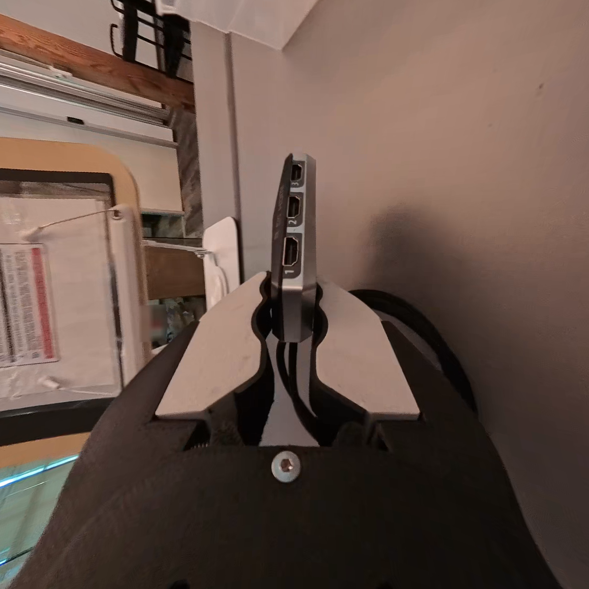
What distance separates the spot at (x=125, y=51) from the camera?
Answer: The estimated depth of the spot at (x=125, y=51) from the camera is 65.6 in.
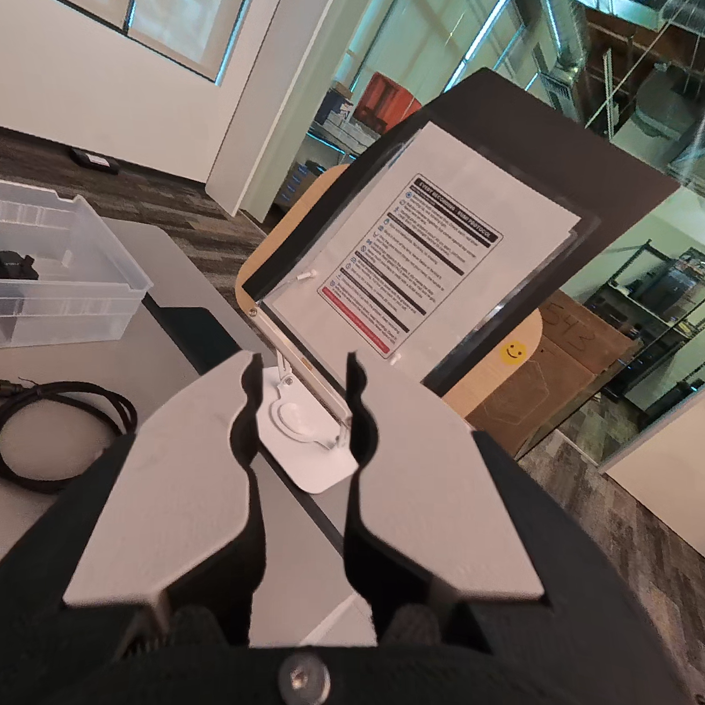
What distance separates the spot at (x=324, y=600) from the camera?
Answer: The estimated depth of the spot at (x=324, y=600) from the camera is 17.5 in.
